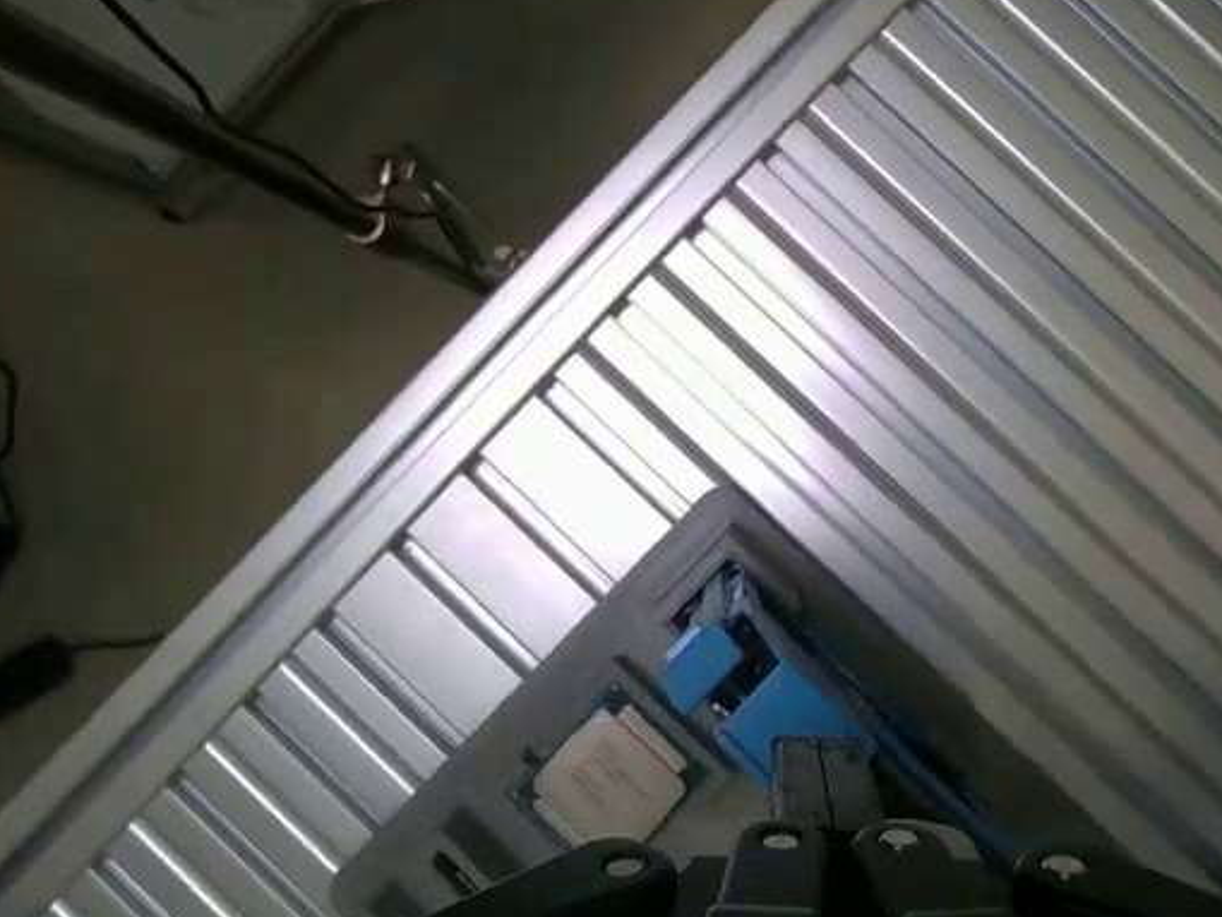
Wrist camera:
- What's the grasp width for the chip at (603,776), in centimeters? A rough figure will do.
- To fit around the chip at (603,776), the fingers should spread 5 cm.
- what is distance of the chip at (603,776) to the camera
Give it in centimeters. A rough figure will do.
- The chip at (603,776) sits 32 cm from the camera.
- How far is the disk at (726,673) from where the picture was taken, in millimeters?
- In camera coordinates, the disk at (726,673) has a depth of 183 mm.
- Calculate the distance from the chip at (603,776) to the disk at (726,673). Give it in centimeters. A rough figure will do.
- The real-world distance between the chip at (603,776) and the disk at (726,673) is approximately 16 cm.
